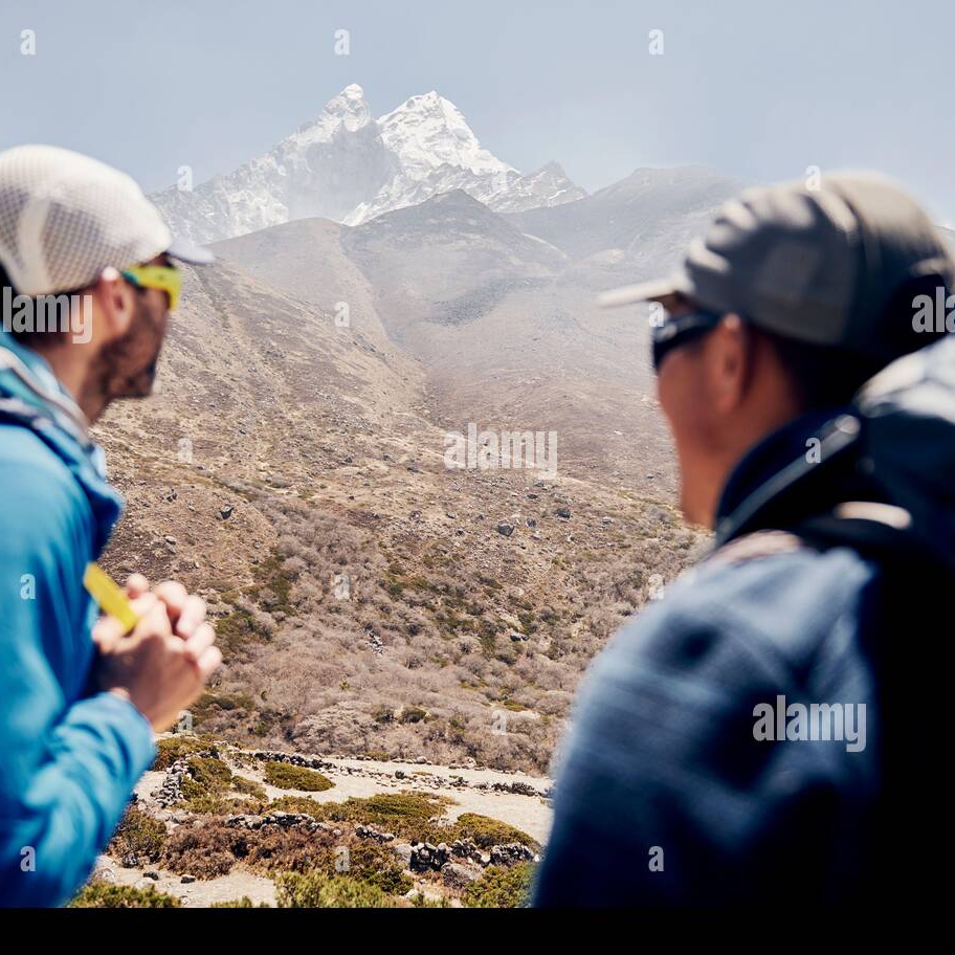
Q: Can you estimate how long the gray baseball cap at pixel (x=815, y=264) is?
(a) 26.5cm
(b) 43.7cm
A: (a) 26.5cm
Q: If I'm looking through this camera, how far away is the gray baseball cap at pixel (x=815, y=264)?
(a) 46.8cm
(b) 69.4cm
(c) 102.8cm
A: (b) 69.4cm
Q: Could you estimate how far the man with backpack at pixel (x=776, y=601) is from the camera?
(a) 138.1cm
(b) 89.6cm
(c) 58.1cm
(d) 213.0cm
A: (c) 58.1cm
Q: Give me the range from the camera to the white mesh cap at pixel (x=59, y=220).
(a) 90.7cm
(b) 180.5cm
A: (a) 90.7cm
